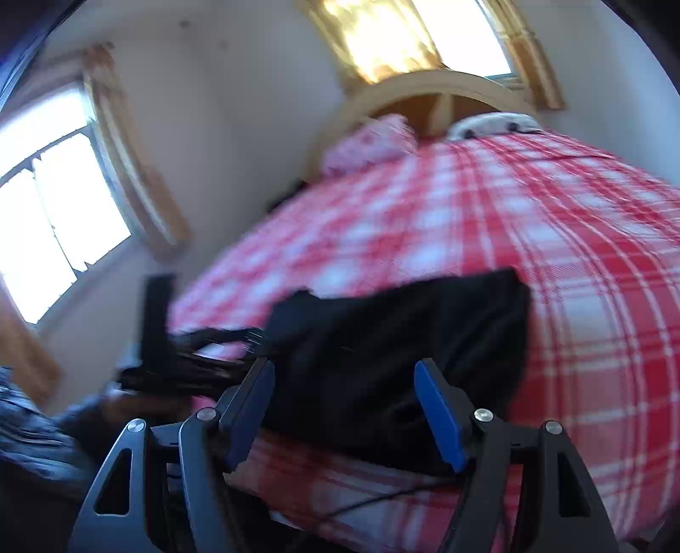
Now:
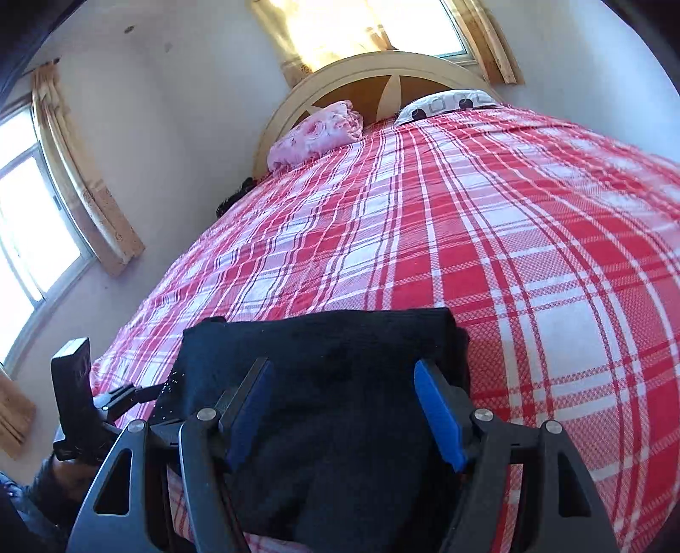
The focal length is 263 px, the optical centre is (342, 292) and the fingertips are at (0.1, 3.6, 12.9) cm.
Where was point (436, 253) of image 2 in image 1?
[486, 262]
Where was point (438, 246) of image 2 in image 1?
[488, 257]
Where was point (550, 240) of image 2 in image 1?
[578, 254]
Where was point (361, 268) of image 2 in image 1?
[422, 270]
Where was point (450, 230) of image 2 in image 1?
[499, 244]
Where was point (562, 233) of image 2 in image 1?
[587, 250]
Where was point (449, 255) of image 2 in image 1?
[498, 263]
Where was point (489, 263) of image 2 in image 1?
[529, 268]
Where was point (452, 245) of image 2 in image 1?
[500, 255]
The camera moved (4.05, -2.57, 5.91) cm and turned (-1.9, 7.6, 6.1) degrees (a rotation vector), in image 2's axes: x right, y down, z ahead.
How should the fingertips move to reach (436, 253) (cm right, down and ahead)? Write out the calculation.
Same point in image 1: (486, 262)
Lens distortion: too large to triangulate
Estimated depth ≈ 22.1 cm
Right of the camera ≈ 8.3 cm
Down from the camera ≈ -3.4 cm
From the fingertips = (right, down, depth) - fingertips = (8.3, -3.4, 22.1) - (0.1, 3.6, 12.9) = (8.2, -7.0, 9.2) cm
Between the fingers? no
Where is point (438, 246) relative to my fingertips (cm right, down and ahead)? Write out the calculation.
Same point in image 1: (488, 257)
Lens distortion: too large to triangulate
Estimated depth ≈ 23.0 cm
Right of the camera ≈ 8.9 cm
Down from the camera ≈ -4.2 cm
From the fingertips = (right, down, depth) - fingertips = (8.9, -4.2, 23.0) - (0.1, 3.6, 12.9) = (8.8, -7.8, 10.1) cm
Between the fingers? no
